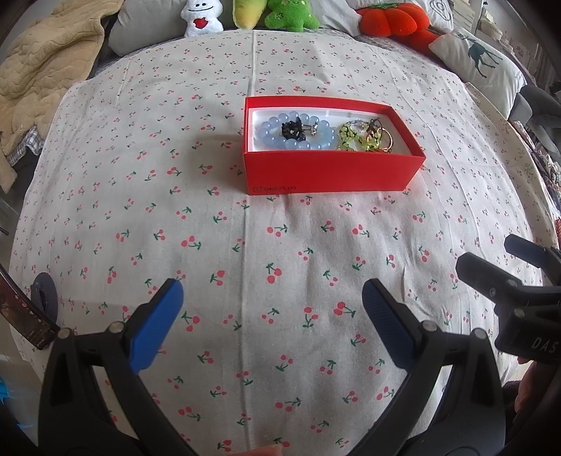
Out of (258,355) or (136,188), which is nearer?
(258,355)

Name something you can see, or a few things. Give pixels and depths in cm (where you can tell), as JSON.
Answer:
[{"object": "cherry-print bedsheet", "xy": [245, 246], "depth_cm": 18.3}, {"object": "pale blue bead bracelet", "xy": [270, 135]}, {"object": "open red cardboard box", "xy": [330, 172], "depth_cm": 18.5}]

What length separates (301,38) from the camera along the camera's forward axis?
34.2 cm

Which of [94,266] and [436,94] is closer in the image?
[94,266]

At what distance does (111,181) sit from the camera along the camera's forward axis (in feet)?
0.692

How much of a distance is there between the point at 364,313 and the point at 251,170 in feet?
0.499

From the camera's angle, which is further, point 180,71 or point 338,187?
point 180,71

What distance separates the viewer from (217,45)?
33.2cm

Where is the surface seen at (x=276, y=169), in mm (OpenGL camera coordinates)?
(4, 44, -180)

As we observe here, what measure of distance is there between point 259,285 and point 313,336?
59mm

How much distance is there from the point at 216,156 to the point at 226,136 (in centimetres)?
3.6

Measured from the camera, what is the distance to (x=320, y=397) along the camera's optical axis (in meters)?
0.118

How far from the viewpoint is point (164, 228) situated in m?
0.185

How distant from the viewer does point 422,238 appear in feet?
0.609

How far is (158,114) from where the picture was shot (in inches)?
10.53

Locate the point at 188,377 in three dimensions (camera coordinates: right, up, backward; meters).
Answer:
(-0.064, -0.119, -0.125)

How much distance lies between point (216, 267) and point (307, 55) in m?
0.411

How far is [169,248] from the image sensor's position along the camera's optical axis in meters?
0.179
